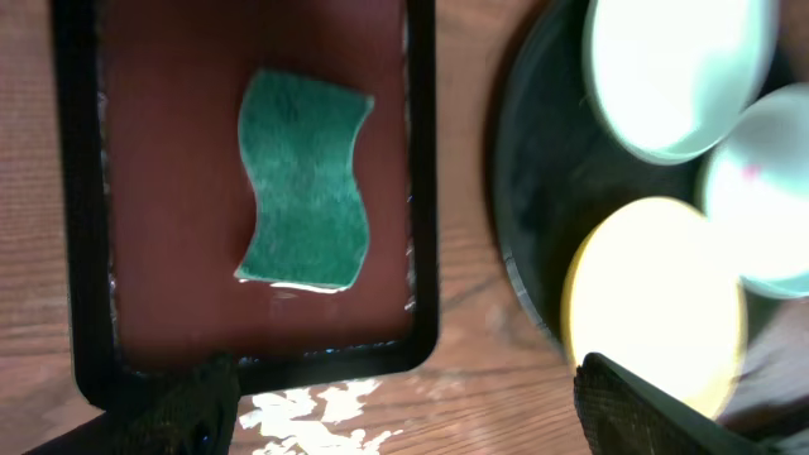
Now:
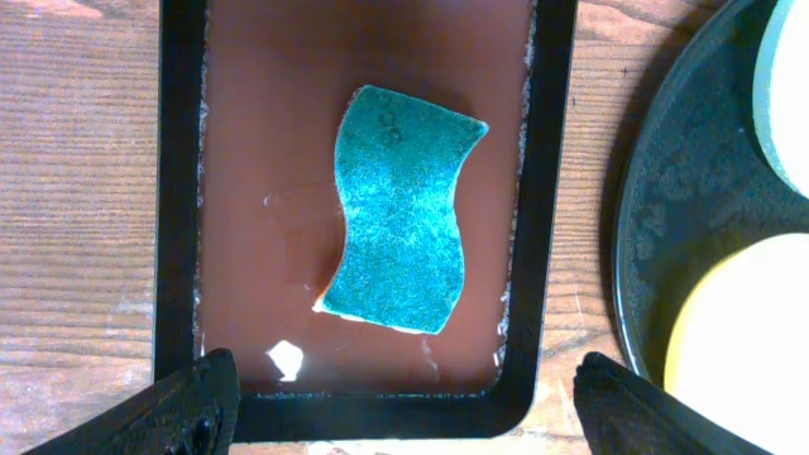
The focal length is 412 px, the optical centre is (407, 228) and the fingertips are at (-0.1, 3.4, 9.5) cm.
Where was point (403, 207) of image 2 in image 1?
[307, 176]
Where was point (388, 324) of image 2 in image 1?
[304, 281]
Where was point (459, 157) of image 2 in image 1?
[352, 129]
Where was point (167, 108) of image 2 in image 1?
[63, 98]
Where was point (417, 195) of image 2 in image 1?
[318, 164]
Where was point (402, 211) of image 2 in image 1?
[306, 179]
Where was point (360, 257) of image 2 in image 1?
[272, 224]
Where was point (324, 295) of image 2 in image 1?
[241, 263]
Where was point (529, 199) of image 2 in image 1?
[417, 164]
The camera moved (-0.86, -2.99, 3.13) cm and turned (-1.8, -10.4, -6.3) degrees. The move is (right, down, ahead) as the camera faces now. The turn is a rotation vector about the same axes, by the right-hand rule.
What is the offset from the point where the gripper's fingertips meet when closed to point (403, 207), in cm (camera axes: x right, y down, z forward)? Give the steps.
In image 1: (307, 176)
Lens distortion: small
With the camera's turn undone = (307, 176) rotated by (1.8, 10.4, 6.3) degrees = (390, 158)
Disparity in y = 158 - 207 = -49 px
Pixels from centre = 158 - 228 = -70 px
Depth = (focal length * move down - pixels from centre * move ahead) / disparity = (412 * (-2.99) - (-70) * 3.13) / (-49) = (-1231.88 - (-219.1)) / (-49) = -1012.78 / (-49) = 20.7 cm
Right of the camera = (x - centre x) * depth / focal length = (403 - 407) * 20.7 / 412 = -0.2 cm
Down from the camera = (y - centre y) * depth / focal length = (207 - 228) * 20.7 / 412 = -1.1 cm
Offset = (right, down, depth) - fingertips = (-0.2, -1.1, 20.7) - (-0.1, 3.4, 9.5) = (-0.1, -4.5, 11.2) cm
Between the fingers? no
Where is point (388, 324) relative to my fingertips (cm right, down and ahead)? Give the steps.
In image 1: (304, 281)
Lens distortion: small
With the camera's turn undone = (304, 281) rotated by (1.8, 10.4, 6.3) degrees = (377, 259)
Disparity in y = 259 - 324 = -65 px
Pixels from centre = 259 - 228 = 31 px
Depth = (focal length * move down - pixels from centre * move ahead) / disparity = (412 * (-2.99) - 31 * 3.13) / (-65) = (-1231.88 - 97.03) / (-65) = -1328.91 / (-65) = 20.4 cm
Right of the camera = (x - centre x) * depth / focal length = (388 - 407) * 20.4 / 412 = -0.9 cm
Down from the camera = (y - centre y) * depth / focal length = (324 - 228) * 20.4 / 412 = 4.8 cm
Offset = (right, down, depth) - fingertips = (-0.9, 4.8, 20.4) - (-0.1, 3.4, 9.5) = (-0.8, 1.4, 10.9) cm
Between the fingers? no
